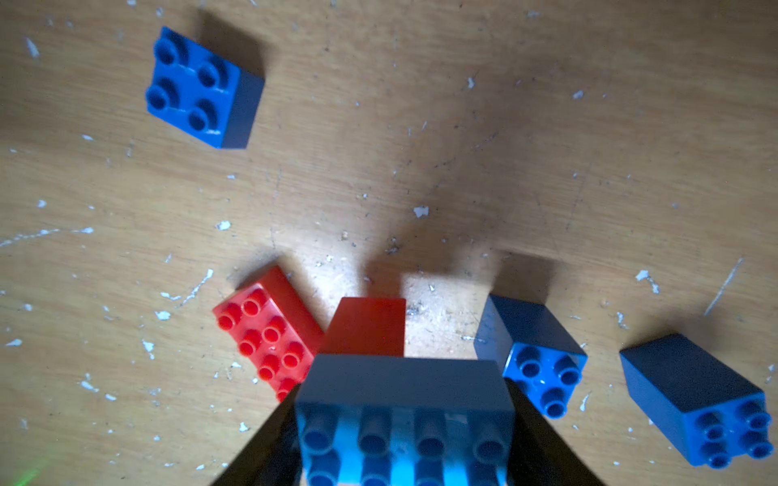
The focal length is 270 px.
Measuring the gap starting at the gripper and ending at the dark blue square leg brick near [204, 95], which direction would the ruler point, from the camera's view, left or right?
left

If the arm adds an item to the right end of the row formed by the red-orange square brick near [266, 318] and the light blue long studded brick near [401, 420], which one does it go next to, the light blue long studded brick near [401, 420] or the red-orange square brick near [266, 318]?
the light blue long studded brick

If the gripper visits the red-orange square brick near [266, 318] and then comes home, is the outward part of the trip rightward as seen from the wrist camera?
no

If I want a cropped picture showing the light blue long studded brick near [401, 420] without the dark blue square leg brick near [204, 95], should I cut from the right or left side?
left

Suppose the image is rotated 180 degrees. Which of the red-orange square brick near [266, 318] or the dark blue square leg brick near [204, 95] would end up nearer the bottom edge?
the dark blue square leg brick

